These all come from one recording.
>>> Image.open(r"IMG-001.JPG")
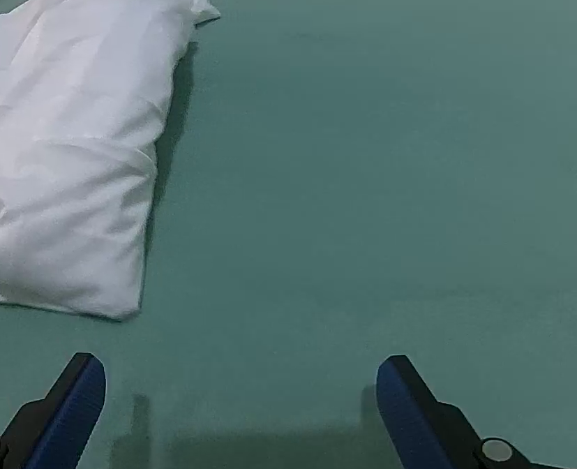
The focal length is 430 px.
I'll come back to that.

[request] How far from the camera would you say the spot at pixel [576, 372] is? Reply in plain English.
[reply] Approximately 5.3 in.
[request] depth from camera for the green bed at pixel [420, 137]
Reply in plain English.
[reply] Roughly 7.4 in.
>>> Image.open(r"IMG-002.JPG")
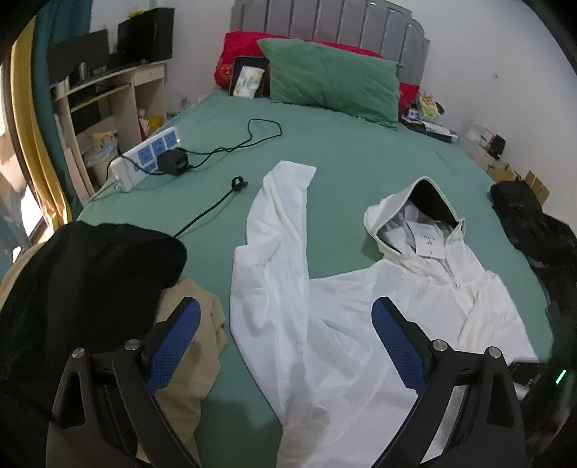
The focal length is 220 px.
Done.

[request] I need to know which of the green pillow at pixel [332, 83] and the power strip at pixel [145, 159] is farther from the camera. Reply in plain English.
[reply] The green pillow is the more distant one.
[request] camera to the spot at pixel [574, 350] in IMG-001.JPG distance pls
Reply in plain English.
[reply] 5.4 in.
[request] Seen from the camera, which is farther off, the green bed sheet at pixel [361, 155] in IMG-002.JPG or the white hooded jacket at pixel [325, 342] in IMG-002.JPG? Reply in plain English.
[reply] That would be the green bed sheet.
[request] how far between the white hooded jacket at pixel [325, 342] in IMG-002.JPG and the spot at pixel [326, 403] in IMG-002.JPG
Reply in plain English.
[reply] Approximately 2.7 in.
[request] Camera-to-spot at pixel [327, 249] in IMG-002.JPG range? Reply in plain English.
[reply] I'd say 12.4 in.
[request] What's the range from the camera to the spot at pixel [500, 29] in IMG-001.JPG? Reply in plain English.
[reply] Maybe 8.6 in.
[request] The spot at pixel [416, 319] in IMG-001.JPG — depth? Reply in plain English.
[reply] The depth is 6.0 in.
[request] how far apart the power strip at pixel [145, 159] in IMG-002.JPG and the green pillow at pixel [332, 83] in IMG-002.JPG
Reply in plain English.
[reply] 33.2 in
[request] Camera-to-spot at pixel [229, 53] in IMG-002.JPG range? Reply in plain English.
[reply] Depth: 33.4 in.
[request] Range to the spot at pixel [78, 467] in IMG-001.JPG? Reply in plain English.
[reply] Close to 5.4 in.
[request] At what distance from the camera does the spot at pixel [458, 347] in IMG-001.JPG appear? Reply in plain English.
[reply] Looks like 5.7 in.
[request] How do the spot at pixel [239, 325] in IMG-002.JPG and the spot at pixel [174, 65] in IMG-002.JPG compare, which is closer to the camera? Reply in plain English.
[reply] The spot at pixel [239, 325] in IMG-002.JPG, I think.
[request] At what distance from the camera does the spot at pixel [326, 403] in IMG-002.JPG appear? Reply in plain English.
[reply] Its depth is about 6.6 in.
